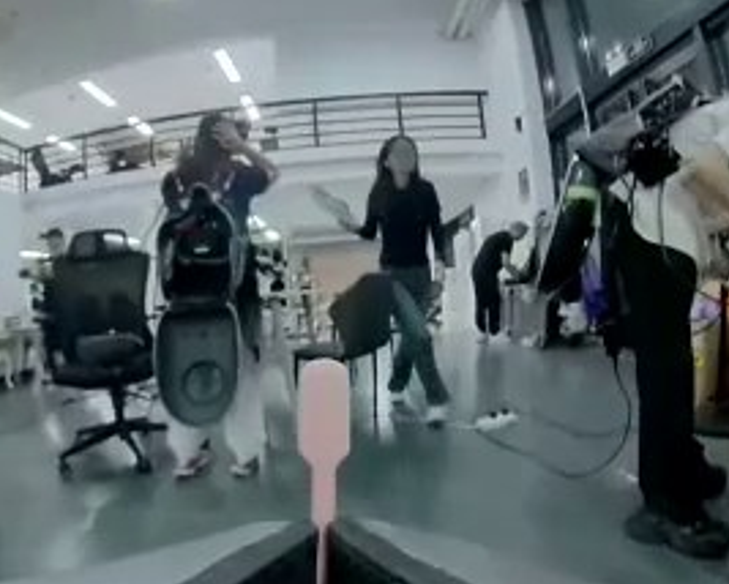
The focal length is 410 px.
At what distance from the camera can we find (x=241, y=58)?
580.1 cm

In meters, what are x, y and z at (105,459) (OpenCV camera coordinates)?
(-1.228, 0.795, 1.639)

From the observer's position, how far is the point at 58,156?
225.61 inches

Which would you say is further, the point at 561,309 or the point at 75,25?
the point at 75,25

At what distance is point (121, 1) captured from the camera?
4.750 meters

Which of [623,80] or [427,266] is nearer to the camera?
[427,266]

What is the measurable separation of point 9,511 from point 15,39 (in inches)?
291.96

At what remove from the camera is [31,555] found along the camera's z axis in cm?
87.4

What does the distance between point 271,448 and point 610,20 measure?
480.2 cm

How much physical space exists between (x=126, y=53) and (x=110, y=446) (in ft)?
20.645

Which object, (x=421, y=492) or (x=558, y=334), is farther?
(x=558, y=334)

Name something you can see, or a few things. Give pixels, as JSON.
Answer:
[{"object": "pink toothbrush", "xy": [323, 421]}]

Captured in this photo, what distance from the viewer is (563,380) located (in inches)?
108.28

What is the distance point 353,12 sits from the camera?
5.572 metres

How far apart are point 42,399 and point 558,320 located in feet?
15.858

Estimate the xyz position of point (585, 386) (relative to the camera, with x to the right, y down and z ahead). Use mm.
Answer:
(1486, 609, 2571)

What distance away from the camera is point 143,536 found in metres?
1.067

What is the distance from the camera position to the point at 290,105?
5831mm
